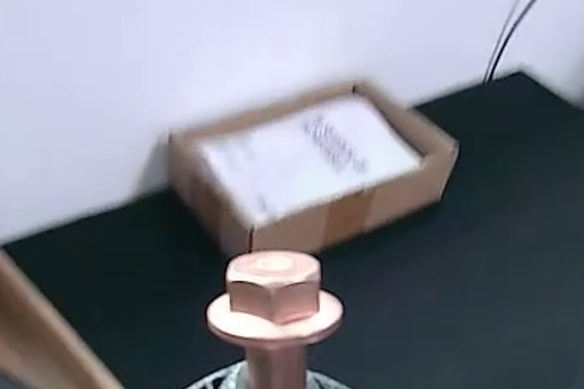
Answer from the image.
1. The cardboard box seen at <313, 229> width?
around 11.1 cm
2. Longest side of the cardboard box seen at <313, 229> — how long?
around 18.0 cm
